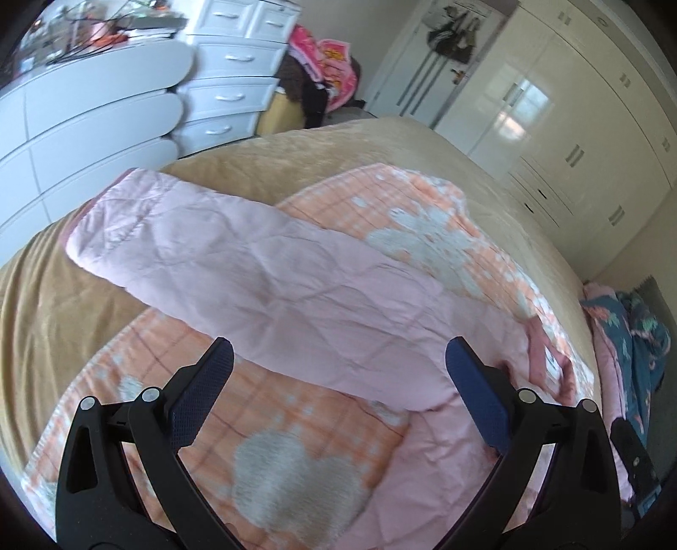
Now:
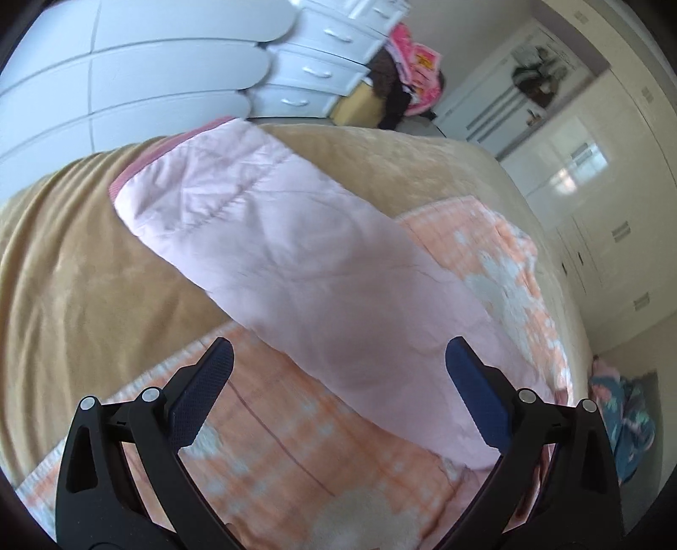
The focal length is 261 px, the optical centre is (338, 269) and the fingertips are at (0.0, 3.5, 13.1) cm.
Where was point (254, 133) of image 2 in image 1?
[148, 176]
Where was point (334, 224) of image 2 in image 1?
[204, 220]
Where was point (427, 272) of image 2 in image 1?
[298, 235]
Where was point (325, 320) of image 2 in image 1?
[195, 286]
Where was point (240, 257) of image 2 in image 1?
[139, 259]
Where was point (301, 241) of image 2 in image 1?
[177, 239]
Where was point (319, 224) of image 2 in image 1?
[192, 224]
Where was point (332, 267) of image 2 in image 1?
[200, 249]
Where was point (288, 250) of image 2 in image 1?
[169, 247]
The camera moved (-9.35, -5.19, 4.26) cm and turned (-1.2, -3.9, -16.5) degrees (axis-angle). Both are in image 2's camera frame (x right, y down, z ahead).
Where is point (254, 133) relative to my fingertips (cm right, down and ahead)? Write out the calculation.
Match in image 1: (148, 176)
Lens distortion: too large to triangulate
Estimated depth ≈ 20.6 cm
Right of the camera ≈ -7.6 cm
Down from the camera ≈ -12.4 cm
From the fingertips = (right, down, depth) − fingertips = (-7.6, -12.4, 20.6) − (0.0, 3.5, 13.1) = (-7.6, -15.9, 7.5) cm
Would closing now pinch that exact spot? no
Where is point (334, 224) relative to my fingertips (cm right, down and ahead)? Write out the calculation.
Match in image 1: (204, 220)
Lens distortion: too large to triangulate
Estimated depth ≈ 19.5 cm
Right of the camera = (x − centre x) × depth ÷ focal length = (334 − 338) × 19.5 ÷ 261 = -0.3 cm
Down from the camera = (y − centre y) × depth ÷ focal length = (224 − 269) × 19.5 ÷ 261 = -3.4 cm
From the fingertips = (right, down, depth) − fingertips = (-0.3, -3.4, 19.5) − (0.0, 3.5, 13.1) = (-0.3, -6.9, 6.4) cm
Would closing now pinch that exact spot? no
